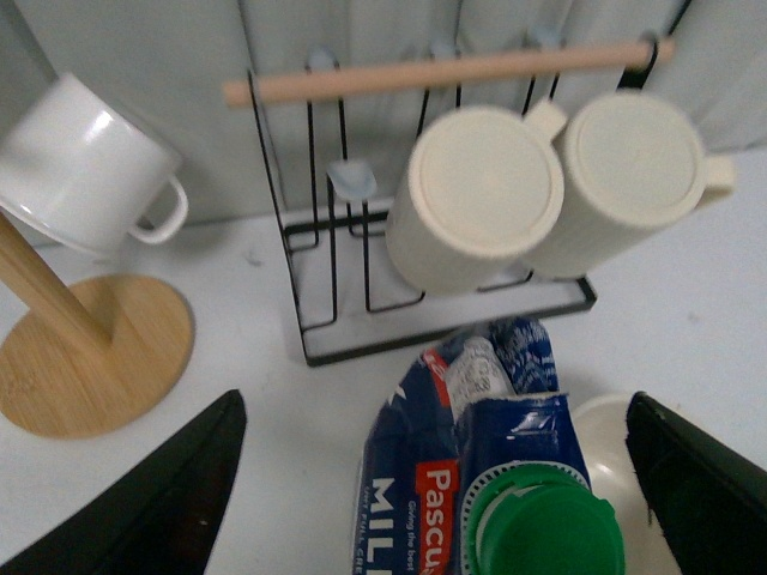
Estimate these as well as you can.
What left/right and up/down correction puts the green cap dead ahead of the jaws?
right 0.7 in and down 0.4 in
